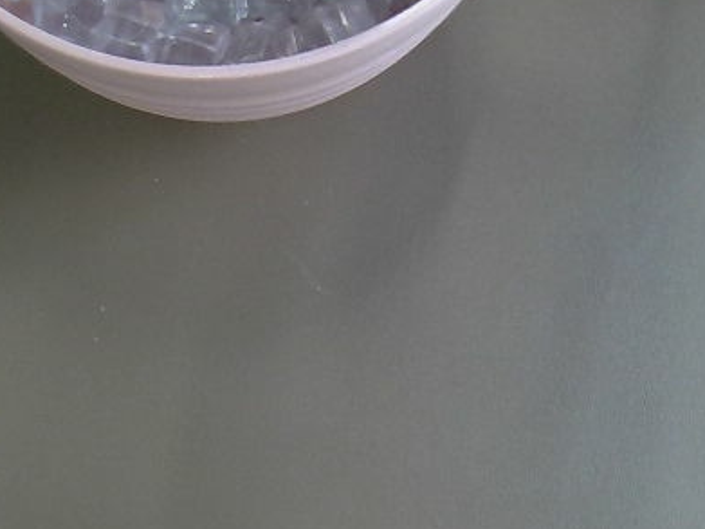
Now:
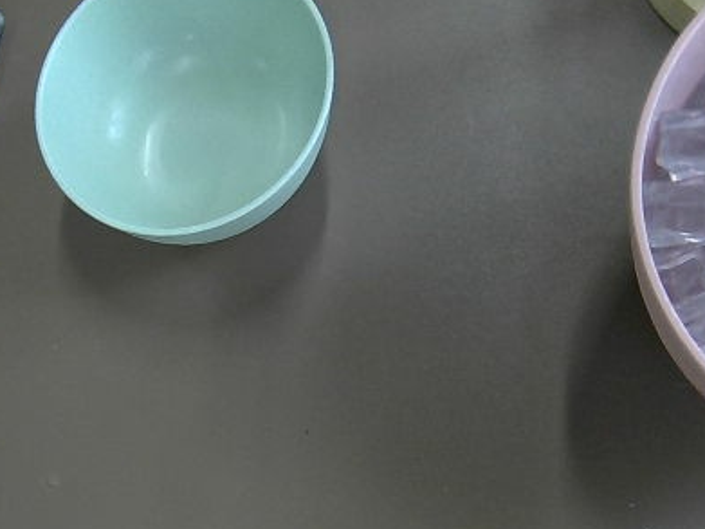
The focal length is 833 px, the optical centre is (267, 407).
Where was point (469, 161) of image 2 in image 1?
out of view
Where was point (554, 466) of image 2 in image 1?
out of view
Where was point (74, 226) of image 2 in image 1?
out of view
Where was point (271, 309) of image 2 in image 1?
out of view
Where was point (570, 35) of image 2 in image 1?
out of view
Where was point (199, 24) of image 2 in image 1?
out of view
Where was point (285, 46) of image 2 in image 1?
out of view
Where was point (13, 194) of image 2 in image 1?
out of view
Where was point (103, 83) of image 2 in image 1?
out of view
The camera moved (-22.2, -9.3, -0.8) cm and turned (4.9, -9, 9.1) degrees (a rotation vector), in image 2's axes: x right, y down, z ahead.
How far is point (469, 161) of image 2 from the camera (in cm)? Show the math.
In image 1: out of view, so can't triangulate
Estimated depth ≈ 38.4 cm
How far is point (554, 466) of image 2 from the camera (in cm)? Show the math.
In image 1: out of view, so can't triangulate
Estimated depth ≈ 35.2 cm
